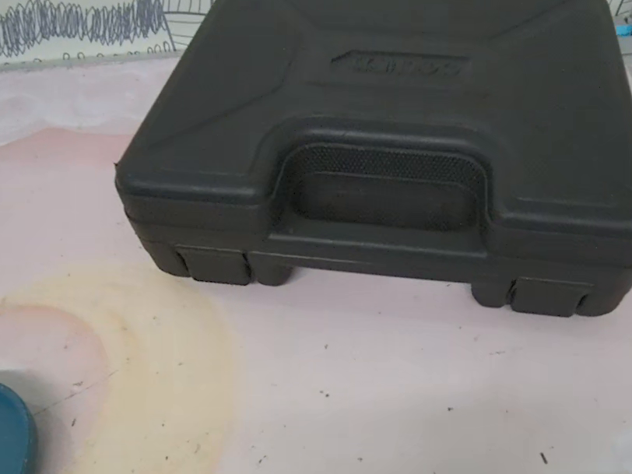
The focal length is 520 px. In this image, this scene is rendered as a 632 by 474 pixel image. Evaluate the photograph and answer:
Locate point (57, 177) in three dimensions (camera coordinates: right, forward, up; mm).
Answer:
(-152, 351, 30)

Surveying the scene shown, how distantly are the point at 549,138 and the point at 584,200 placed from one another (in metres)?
0.037

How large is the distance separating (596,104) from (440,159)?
0.265ft

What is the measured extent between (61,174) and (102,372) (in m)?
0.147

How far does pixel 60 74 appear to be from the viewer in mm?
423

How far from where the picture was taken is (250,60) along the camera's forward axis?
0.289m

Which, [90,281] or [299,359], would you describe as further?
[90,281]

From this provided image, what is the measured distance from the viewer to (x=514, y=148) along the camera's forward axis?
0.229 m

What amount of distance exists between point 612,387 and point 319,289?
0.147 meters

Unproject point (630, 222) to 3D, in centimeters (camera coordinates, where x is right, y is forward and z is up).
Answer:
(12.9, 20.1, 0.6)

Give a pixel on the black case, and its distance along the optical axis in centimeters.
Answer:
[392, 127], 24.5 centimeters

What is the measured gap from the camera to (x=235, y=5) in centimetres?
33.0

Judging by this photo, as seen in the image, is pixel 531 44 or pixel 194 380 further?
pixel 531 44

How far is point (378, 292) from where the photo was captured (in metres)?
0.265

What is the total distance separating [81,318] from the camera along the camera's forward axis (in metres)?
0.273

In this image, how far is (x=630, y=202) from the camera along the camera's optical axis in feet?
0.670

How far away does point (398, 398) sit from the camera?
8.80 inches

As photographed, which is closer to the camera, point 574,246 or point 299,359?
point 574,246
